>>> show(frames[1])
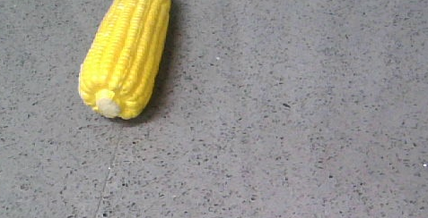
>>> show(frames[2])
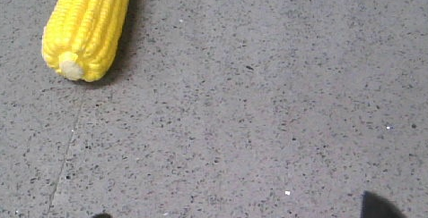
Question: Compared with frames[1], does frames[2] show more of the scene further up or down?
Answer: down

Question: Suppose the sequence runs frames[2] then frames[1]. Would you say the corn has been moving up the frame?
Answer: no

